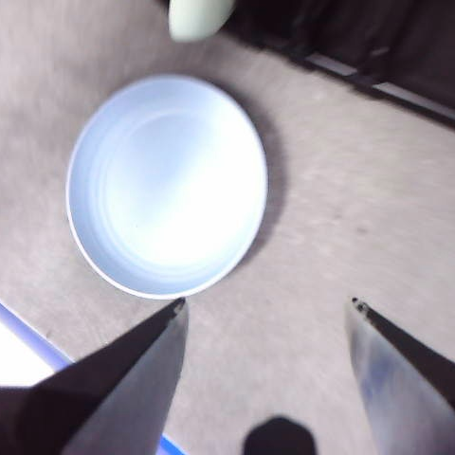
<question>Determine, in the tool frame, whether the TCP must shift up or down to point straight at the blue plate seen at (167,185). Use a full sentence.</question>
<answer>To aim directly at the blue plate seen at (167,185), the end effector must shift, in its own frame, down.</answer>
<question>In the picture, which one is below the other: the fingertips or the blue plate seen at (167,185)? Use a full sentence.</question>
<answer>In the picture, the fingertips are below the blue plate seen at (167,185).</answer>
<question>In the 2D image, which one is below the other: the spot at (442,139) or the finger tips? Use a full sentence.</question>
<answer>The finger tips appear below the spot at (442,139) in the 2D image.</answer>
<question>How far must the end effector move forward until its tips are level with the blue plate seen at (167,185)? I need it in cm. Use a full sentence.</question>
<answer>Counting only the direction the gripper points, the blue plate seen at (167,185) is ahead of the jaw tips by 27.9 centimeters.</answer>
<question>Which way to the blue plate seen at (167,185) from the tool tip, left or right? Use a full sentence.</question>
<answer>In this image, the blue plate seen at (167,185) sits on the gripper's left.</answer>
